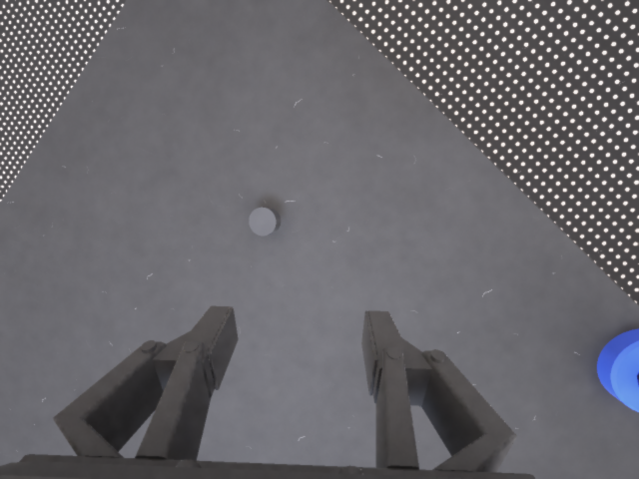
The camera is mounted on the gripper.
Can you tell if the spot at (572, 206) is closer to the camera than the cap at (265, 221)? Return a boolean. False
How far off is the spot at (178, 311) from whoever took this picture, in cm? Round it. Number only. 39
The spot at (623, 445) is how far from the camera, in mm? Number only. 308
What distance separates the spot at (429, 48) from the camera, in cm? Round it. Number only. 88
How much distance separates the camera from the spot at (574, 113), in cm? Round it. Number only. 83
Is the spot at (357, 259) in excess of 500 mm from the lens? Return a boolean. False
